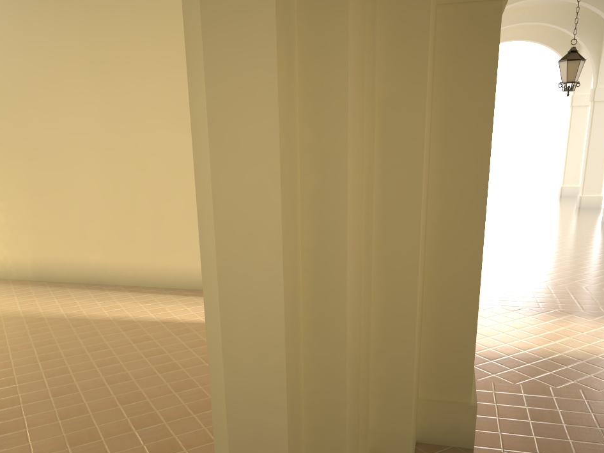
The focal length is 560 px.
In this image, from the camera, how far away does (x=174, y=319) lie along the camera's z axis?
853cm

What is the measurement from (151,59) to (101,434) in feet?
22.0

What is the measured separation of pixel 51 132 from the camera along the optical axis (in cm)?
1053

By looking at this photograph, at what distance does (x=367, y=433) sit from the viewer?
3856 mm

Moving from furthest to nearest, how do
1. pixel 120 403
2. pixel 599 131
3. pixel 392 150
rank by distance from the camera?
pixel 599 131 → pixel 120 403 → pixel 392 150

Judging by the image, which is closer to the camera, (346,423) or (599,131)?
(346,423)

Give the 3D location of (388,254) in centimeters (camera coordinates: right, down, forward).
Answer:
(57, 19, 372)

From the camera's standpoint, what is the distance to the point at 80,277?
10.9 metres

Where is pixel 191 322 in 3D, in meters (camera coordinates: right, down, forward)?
(-1.68, 1.46, 8.37)

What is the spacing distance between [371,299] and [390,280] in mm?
179

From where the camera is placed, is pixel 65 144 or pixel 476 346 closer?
pixel 476 346

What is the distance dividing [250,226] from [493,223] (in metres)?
15.8

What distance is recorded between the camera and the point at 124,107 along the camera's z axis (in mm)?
10081

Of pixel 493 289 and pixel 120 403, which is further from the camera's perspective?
pixel 493 289

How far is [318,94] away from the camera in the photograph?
115 inches

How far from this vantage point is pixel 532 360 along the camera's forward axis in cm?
670

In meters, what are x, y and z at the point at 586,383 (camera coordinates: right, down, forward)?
(3.14, 1.73, 6.04)

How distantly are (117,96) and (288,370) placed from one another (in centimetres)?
840

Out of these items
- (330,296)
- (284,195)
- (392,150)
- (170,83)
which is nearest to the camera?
(284,195)

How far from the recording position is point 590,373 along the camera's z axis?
6302mm

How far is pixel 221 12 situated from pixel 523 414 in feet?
15.3

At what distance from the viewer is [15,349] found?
7360 mm

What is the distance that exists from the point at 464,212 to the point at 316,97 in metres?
2.08
